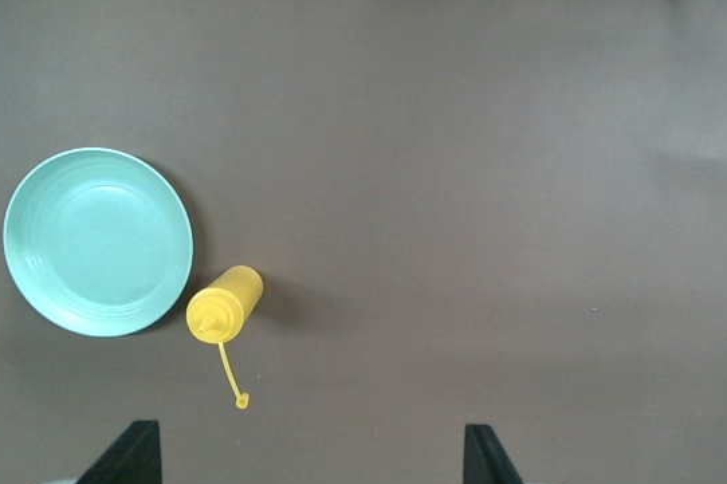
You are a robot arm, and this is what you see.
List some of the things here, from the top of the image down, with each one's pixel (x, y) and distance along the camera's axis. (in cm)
turquoise plate: [97, 240], 56.5 cm
yellow squeeze bottle: [215, 315], 42.7 cm

